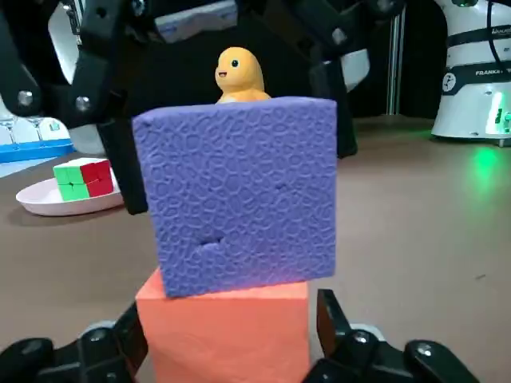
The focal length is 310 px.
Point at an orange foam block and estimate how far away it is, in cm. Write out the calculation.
Pixel: (227, 326)
Endpoints: (142, 325), (308, 325)
Size in the image = 308 − 142 = 166 px
Physical size ≈ 5.7 cm
Distance from the camera = focal length × physical size / size in the image = 310 × 5.7 / 166 = 10.6 cm
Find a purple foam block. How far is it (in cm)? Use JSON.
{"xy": [239, 192], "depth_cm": 9.3}
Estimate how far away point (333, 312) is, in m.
0.118
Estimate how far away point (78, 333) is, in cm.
18.2
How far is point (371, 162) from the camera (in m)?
0.533
